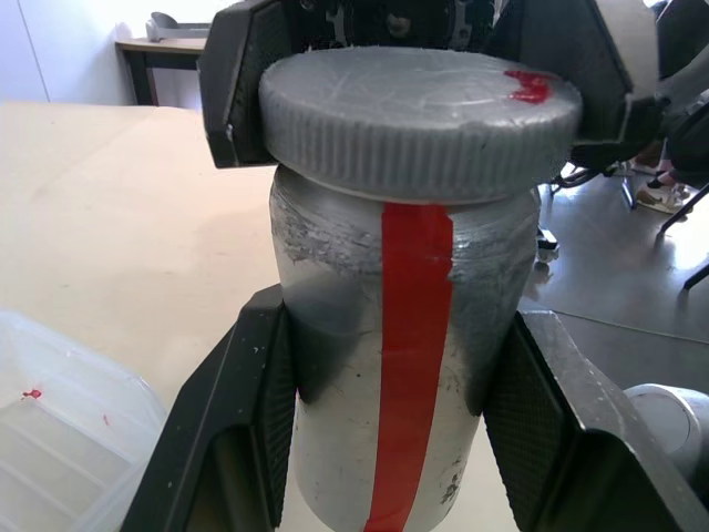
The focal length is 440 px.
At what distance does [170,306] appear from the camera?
0.262m

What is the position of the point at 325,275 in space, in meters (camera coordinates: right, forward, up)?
(-0.004, 0.064, -0.001)

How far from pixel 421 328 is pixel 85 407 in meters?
0.190

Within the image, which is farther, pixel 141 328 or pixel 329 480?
pixel 141 328

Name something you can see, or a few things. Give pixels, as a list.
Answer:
- clear box [57, 410]
- clear jar [410, 365]

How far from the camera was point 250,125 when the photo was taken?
0.210 ft

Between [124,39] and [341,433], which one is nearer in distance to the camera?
[341,433]

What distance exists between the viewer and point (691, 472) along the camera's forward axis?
28.6 centimetres

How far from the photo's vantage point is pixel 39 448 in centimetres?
18.0

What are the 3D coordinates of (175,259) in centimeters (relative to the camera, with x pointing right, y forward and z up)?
(-12.5, 30.5, 0.6)

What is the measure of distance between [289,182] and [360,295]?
0.064ft

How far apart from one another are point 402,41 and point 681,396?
344mm

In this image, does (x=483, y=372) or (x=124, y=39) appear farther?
(x=124, y=39)

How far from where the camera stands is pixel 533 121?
0.178ft

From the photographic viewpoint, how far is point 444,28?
3.64 inches

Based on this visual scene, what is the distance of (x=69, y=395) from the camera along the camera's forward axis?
19.6cm

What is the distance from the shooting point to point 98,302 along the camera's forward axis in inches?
10.27

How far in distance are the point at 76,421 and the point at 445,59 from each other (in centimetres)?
20.6
